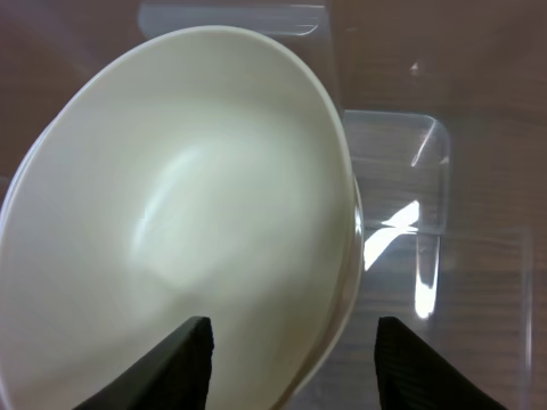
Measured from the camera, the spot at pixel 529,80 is 9.0 in away.
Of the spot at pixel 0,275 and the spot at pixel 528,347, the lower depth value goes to the spot at pixel 0,275.
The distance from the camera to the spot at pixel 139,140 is 7.9 in.
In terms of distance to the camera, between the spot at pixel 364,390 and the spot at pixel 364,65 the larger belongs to the spot at pixel 364,65.
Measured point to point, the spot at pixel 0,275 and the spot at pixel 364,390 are 7.6 in apart.
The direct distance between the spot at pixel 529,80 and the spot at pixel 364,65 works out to 4.2 in.
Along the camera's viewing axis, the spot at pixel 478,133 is 9.0 in out.
